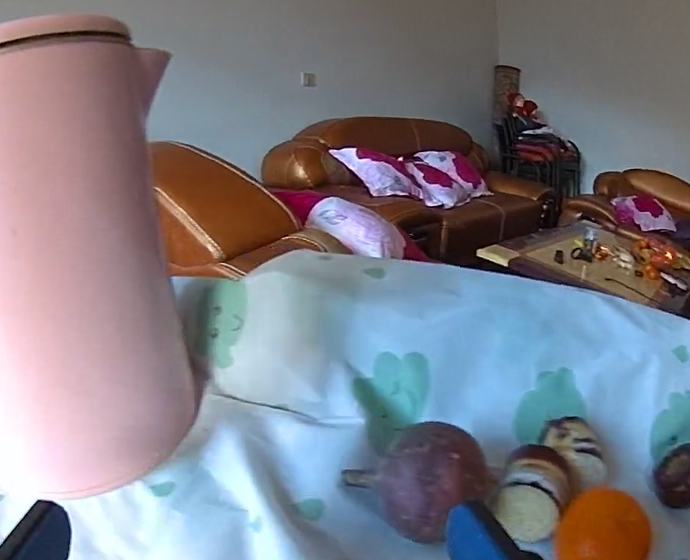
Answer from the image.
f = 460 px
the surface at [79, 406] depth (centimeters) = 17.0
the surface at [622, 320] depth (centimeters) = 25.2
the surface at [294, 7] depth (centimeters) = 245.8
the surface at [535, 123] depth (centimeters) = 375.1
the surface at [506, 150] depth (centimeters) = 397.0
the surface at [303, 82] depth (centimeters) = 266.0
